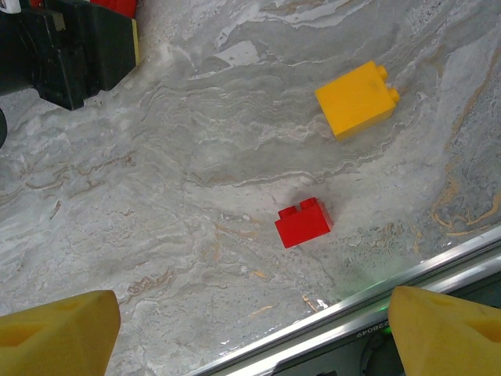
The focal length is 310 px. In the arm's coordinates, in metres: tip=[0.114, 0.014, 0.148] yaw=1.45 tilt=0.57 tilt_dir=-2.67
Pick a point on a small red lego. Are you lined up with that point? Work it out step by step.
Small red lego: at (304, 222)
Spot straight below the gripper: (317, 238)
Error right in the image ≈ -0.004 m
Error up in the image ≈ 0.015 m
Image right, in the arm's axes = (cos(yaw), sin(yaw)) = (cos(1.45), sin(1.45)) = (0.121, 0.993)
Image up, in the arm's axes = (-sin(yaw), cos(yaw)) = (-0.993, 0.121)
Move = error right × image right + error up × image up = -0.004 × (0.121, 0.993) + 0.015 × (-0.993, 0.121) = (-0.015, -0.002) m
Target = tip + move = (0.114, 0.014) + (-0.015, -0.002) = (0.099, 0.012) m
Distance to move = √((-0.015)² + (-0.002)²) = 0.015 m
Lined up (within 0.02 m)? 0.015 < 0.02, so yes
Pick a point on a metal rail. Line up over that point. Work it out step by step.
Metal rail: at (352, 314)
Spot straight below the gripper: (317, 238)
Error right in the image ≈ 0.023 m
Error up in the image ≈ -0.055 m
Image right, in the arm's axes = (cos(yaw), sin(yaw)) = (cos(1.45), sin(1.45)) = (0.121, 0.993)
Image up, in the arm's axes = (-sin(yaw), cos(yaw)) = (-0.993, 0.121)
Move = error right × image right + error up × image up = 0.023 × (0.121, 0.993) + (-0.055) × (-0.993, 0.121) = (0.057, 0.016) m
Target = tip + move = (0.114, 0.014) + (0.057, 0.016) = (0.171, 0.030) m
Distance to move = √(0.057² + 0.016²) = 0.059 m
Lined up to begin with (within 0.02 m)? 0.059 ≥ 0.02, so no
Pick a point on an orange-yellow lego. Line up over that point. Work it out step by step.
Orange-yellow lego: at (358, 99)
Spot straight below the gripper: (317, 238)
Error right in the image ≈ 0.030 m
Error up in the image ≈ 0.089 m
Image right, in the arm's axes = (cos(yaw), sin(yaw)) = (cos(1.45), sin(1.45)) = (0.121, 0.993)
Image up, in the arm's axes = (-sin(yaw), cos(yaw)) = (-0.993, 0.121)
Move = error right × image right + error up × image up = 0.030 × (0.121, 0.993) + 0.089 × (-0.993, 0.121) = (-0.085, 0.041) m
Target = tip + move = (0.114, 0.014) + (-0.085, 0.041) = (0.029, 0.055) m
Distance to move = √((-0.085)² + 0.041²) = 0.094 m
Lined up to begin with (within 0.02 m)? 0.094 ≥ 0.02, so no
